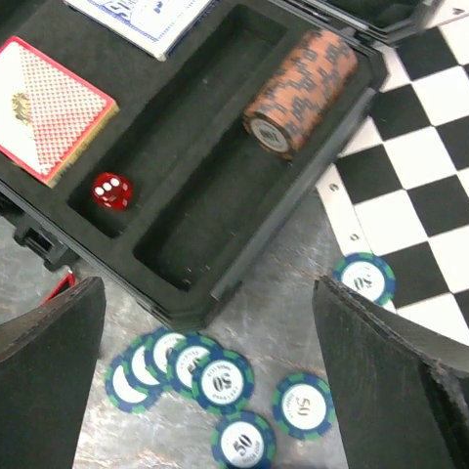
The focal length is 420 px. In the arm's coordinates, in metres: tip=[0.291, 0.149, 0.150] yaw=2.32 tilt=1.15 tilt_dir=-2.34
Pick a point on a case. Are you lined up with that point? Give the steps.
Case: at (191, 234)
Going straight down, the gripper lands at: (237, 313)
Gap right in the image ≈ -0.024 m
Gap up in the image ≈ 0.044 m
Image right, in the arm's axes = (cos(yaw), sin(yaw)) = (cos(2.32), sin(2.32)) = (-0.681, 0.732)
Image up, in the arm's axes = (-sin(yaw), cos(yaw)) = (-0.732, -0.681)
Move = gap right × image right + gap up × image up = -0.024 × (-0.681, 0.732) + 0.044 × (-0.732, -0.681) = (-0.016, -0.048) m
New position = tip + move = (0.291, 0.149) + (-0.016, -0.048) = (0.275, 0.101) m
Length of the move = √((-0.016)² + (-0.048)²) = 0.051 m
Lined up (within 0.02 m)? 0.051 ≥ 0.02, so no
